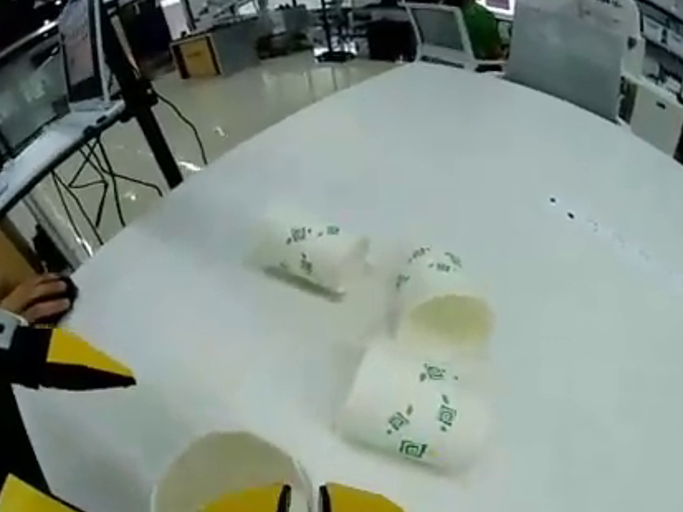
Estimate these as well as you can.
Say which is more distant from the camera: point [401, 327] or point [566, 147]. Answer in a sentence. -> Point [566, 147], it's more distant.
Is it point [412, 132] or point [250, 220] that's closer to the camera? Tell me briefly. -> Should be point [250, 220].
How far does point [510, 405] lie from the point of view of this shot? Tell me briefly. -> Around 223 mm.
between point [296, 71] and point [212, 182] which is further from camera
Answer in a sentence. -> Point [296, 71] lies farther out.
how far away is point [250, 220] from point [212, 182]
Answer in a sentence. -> It comes to 136 mm.
